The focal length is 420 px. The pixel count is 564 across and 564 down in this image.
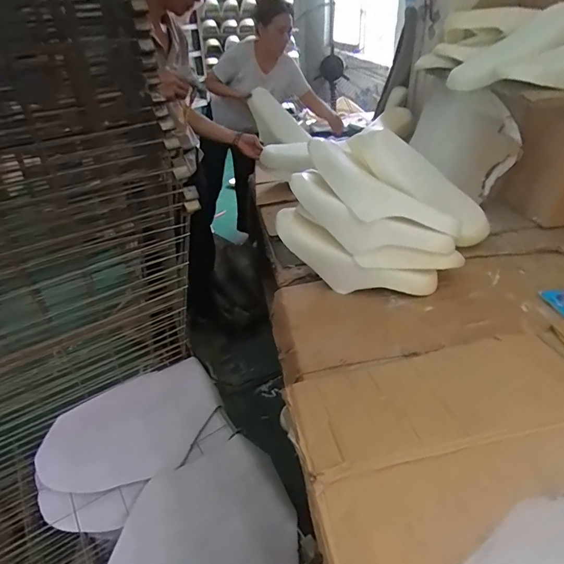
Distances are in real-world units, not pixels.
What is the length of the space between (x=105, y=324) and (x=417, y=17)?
1.959 m

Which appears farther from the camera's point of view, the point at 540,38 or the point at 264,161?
the point at 264,161

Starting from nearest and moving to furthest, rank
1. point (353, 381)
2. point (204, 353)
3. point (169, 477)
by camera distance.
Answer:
point (353, 381), point (169, 477), point (204, 353)

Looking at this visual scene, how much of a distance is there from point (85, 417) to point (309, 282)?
2.405 feet

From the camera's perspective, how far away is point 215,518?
916 mm

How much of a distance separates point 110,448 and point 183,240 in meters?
0.630

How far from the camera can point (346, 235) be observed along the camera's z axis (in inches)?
44.17

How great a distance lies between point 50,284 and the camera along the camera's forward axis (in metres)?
0.867

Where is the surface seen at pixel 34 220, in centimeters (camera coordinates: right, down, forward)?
(-45.1, -11.2, 75.9)

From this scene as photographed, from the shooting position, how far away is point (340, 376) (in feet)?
2.914

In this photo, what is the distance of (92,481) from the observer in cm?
105.7

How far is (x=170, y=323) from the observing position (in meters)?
1.119

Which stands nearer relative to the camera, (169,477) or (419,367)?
(419,367)

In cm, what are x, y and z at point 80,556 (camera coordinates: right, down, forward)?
(-44.4, 60.4, 91.4)

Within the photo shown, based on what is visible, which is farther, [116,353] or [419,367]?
[116,353]

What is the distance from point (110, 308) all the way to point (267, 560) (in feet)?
2.090

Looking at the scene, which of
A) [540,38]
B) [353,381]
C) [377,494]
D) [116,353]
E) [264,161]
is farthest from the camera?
[264,161]

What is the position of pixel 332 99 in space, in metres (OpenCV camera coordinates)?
(0.326, -1.185, 2.700)

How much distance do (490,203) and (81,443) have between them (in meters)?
1.497

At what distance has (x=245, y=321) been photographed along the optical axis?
6.676 ft

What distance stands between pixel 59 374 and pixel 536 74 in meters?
1.678

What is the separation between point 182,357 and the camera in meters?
1.276

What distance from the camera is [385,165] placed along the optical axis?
4.196ft
